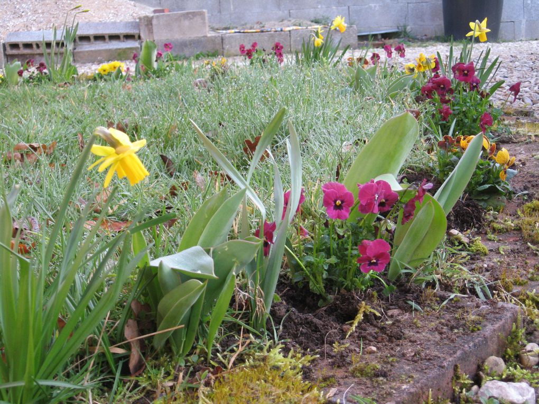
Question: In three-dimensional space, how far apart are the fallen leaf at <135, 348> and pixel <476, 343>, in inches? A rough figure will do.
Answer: approximately 16in

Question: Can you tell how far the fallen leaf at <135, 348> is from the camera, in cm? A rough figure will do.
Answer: approximately 91cm

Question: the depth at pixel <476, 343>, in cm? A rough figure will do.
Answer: approximately 95cm

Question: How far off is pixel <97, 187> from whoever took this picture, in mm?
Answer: approximately 1187mm

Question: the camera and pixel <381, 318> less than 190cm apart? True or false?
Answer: true

